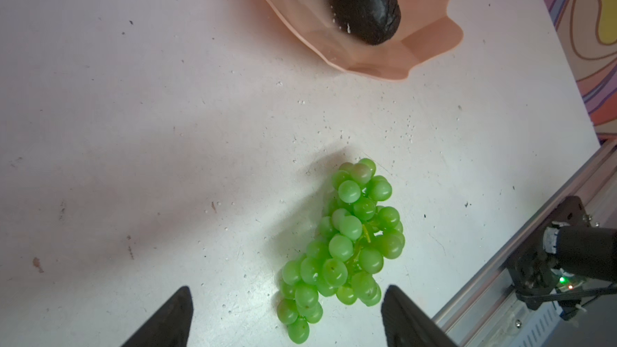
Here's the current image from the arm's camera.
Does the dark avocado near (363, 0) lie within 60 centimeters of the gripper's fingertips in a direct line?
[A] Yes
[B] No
A
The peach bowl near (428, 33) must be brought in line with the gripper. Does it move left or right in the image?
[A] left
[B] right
A
